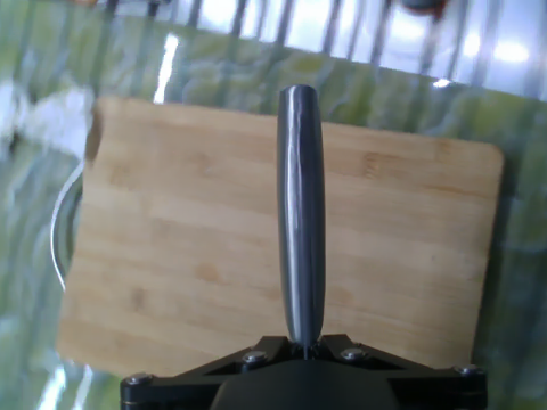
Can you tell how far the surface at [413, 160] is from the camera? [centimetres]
It's about 37.4 cm away.
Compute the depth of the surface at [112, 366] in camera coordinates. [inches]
17.5 in or so.
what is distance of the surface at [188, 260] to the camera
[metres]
Its depth is about 0.425 m.
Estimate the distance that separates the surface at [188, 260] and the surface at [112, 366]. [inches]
About 4.4 in, straight-line.
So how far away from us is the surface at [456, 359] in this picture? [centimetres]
Depth: 36.6 cm.
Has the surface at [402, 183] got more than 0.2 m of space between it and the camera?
yes
